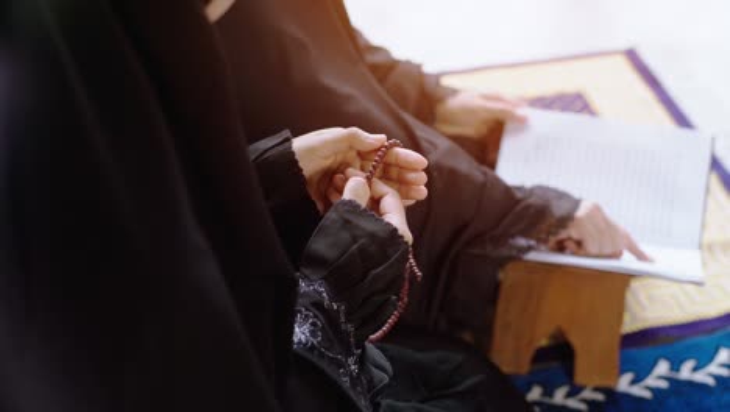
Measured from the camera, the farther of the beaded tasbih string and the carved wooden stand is the carved wooden stand.
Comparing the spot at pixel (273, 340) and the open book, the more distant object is the open book.
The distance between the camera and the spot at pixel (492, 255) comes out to 133 centimetres.
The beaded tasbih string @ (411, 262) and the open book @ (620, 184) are 42 centimetres apart.
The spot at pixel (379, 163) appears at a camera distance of 111 centimetres.
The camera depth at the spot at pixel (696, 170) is 141 centimetres.
